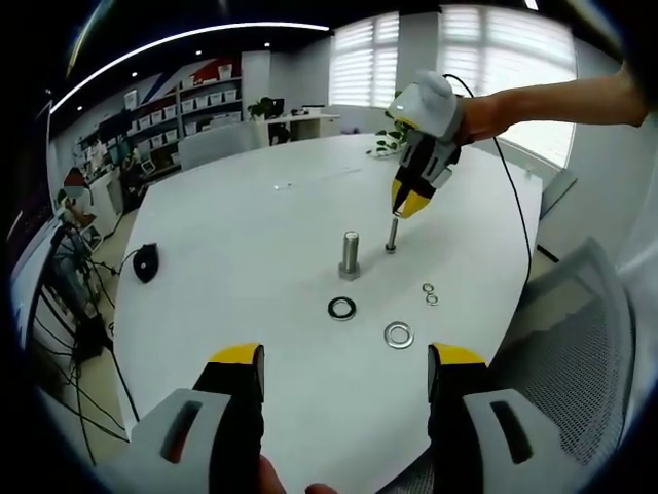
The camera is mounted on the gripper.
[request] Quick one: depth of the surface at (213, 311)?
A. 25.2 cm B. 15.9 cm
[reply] A
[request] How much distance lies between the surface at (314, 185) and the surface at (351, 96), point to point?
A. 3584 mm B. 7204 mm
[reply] A
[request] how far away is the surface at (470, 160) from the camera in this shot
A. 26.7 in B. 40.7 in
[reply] B
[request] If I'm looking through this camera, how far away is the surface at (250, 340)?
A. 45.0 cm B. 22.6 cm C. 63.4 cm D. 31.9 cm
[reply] B
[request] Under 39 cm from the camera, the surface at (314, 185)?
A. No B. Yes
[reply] A
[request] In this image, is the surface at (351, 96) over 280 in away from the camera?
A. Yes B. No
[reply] B
